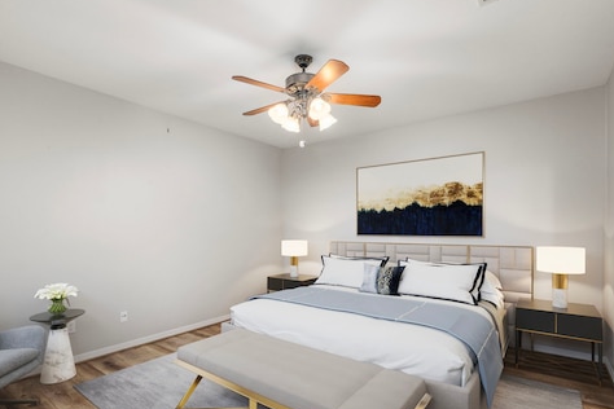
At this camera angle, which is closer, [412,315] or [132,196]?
[412,315]

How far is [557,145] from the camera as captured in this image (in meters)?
3.55

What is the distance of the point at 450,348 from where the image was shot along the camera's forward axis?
2005 millimetres

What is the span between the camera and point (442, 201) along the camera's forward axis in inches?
164

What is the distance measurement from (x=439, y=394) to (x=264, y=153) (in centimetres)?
438

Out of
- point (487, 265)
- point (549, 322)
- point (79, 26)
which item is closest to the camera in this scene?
point (79, 26)

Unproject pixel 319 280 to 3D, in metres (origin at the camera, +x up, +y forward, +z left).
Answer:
(-0.97, 4.05, -0.15)

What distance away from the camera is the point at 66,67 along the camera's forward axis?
2.98m

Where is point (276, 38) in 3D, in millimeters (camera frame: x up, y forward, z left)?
(1223, 2494, 230)

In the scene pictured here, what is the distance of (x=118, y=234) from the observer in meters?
3.58

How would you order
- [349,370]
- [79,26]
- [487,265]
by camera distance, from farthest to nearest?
[487,265] > [79,26] > [349,370]

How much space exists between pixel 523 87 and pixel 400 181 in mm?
1664

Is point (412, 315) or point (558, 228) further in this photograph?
point (558, 228)

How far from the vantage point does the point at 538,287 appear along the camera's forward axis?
3506 millimetres

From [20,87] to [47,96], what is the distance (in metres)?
0.20

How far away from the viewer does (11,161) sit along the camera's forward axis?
288 cm

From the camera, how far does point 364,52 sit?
271cm

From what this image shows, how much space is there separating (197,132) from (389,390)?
154 inches

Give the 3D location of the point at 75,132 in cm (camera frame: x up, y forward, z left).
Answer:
(72, 331, 236)

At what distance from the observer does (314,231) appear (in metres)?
5.32

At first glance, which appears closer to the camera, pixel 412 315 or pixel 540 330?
pixel 412 315

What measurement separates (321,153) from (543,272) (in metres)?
3.32

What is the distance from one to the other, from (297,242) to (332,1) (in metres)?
3.39
